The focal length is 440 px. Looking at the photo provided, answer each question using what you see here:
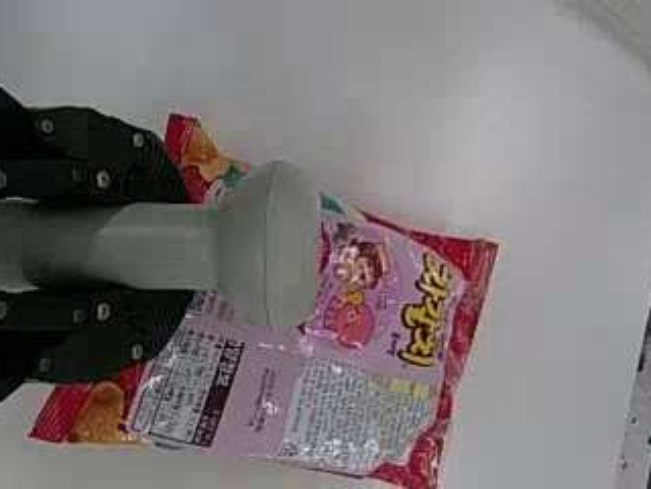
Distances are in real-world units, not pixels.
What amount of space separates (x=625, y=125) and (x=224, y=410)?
0.450 metres

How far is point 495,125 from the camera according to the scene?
36.5 centimetres

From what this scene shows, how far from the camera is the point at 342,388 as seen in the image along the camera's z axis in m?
0.257

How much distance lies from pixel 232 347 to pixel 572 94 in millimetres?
377

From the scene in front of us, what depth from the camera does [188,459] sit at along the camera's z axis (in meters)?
0.269

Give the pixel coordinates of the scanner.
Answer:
(271, 245)

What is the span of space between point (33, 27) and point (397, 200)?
9.67 inches

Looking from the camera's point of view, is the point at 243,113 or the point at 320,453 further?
the point at 243,113

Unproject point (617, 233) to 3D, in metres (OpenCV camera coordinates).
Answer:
(0.282, -0.011, 0.420)

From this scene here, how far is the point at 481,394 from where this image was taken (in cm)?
35.7

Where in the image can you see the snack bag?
(375, 306)

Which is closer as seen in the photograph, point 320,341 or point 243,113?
point 320,341

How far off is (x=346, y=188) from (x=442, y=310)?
106 millimetres

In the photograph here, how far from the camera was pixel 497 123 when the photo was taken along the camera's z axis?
365 millimetres

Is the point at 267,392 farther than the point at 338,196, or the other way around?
the point at 338,196

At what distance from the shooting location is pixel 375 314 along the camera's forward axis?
267 millimetres

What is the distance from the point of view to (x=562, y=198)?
15.48 inches

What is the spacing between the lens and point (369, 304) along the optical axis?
264mm

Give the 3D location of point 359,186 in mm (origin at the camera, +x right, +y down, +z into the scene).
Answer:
(24, -41, 315)
